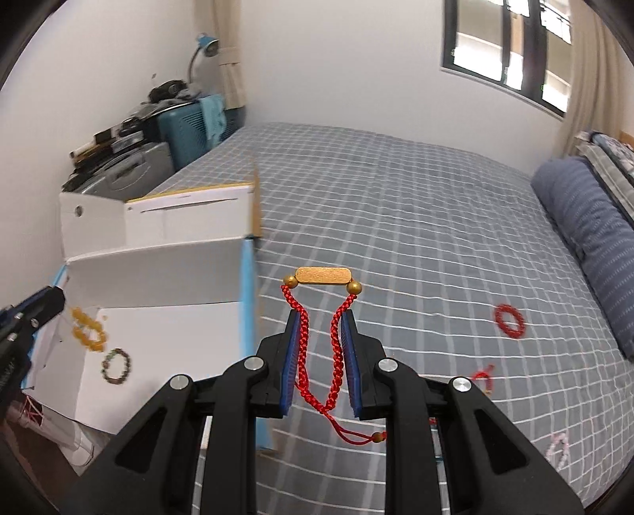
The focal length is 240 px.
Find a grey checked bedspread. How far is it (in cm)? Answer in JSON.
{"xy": [445, 235], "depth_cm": 54.2}
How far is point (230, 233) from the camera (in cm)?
48.9
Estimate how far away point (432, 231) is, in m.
0.548
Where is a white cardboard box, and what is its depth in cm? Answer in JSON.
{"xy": [163, 269], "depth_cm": 28.4}
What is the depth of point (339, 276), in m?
0.127
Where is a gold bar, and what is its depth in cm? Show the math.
Position in the image: (307, 274)
Opposite edges: (295, 274), (351, 276)
Apparent span = √((351 - 295)² + (276 - 274)²) = 56 px
Real span ≈ 2.9 cm
Depth = focal length · real span / apparent span = 240 · 2.9 / 56 = 12.4 cm
